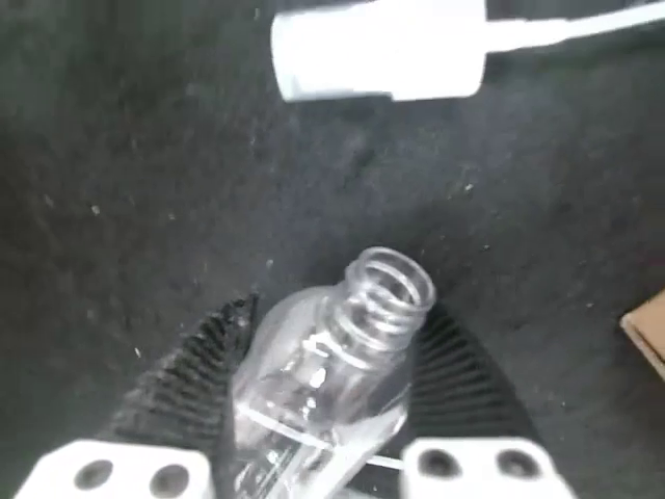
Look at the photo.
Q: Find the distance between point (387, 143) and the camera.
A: roughly 11.7 cm
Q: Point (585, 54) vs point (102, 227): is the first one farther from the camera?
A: no
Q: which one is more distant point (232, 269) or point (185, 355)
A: point (232, 269)
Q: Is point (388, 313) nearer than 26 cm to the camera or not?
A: yes
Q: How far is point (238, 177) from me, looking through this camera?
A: roughly 12.3 cm
